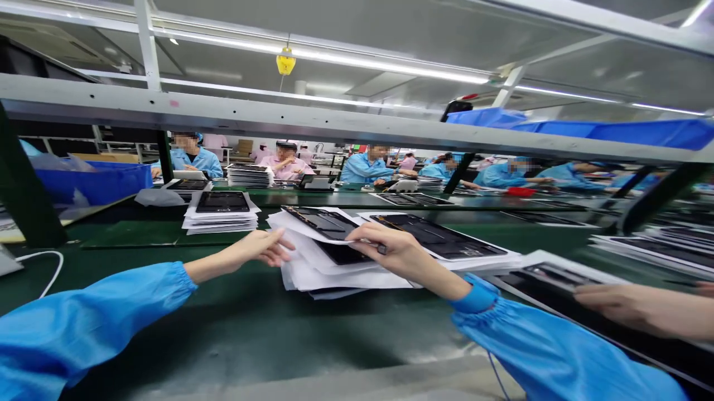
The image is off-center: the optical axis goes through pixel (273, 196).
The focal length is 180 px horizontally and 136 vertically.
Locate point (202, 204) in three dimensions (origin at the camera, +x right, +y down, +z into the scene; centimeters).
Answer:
(-23.3, 3.6, 57.8)

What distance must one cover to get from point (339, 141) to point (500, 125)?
668 millimetres

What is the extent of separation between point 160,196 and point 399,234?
0.710m

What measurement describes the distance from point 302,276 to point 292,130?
145.4 cm

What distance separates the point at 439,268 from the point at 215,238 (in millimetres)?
474

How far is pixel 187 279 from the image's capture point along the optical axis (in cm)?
22.3

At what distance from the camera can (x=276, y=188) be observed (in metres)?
1.245

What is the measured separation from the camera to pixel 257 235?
0.982ft

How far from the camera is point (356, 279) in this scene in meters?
0.299

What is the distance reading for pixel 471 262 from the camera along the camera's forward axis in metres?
0.350

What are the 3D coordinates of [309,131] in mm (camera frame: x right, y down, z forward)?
(310, -744, 1531)

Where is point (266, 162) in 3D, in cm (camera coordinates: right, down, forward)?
(-6.5, -37.5, 149.6)

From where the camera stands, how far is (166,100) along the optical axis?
335 millimetres

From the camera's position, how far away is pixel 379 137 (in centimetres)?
159.1

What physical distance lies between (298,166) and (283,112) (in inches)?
47.33

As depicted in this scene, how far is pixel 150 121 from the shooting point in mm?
858

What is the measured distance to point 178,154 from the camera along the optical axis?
1.467 metres
